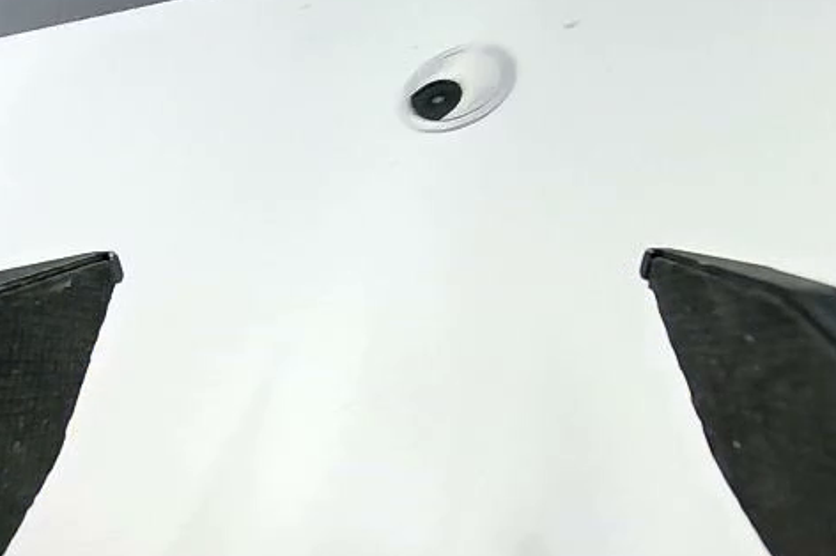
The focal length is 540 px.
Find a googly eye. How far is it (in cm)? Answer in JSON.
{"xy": [457, 91], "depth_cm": 31.5}
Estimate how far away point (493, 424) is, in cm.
19.2
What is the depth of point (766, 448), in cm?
6.8
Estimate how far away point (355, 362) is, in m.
0.235
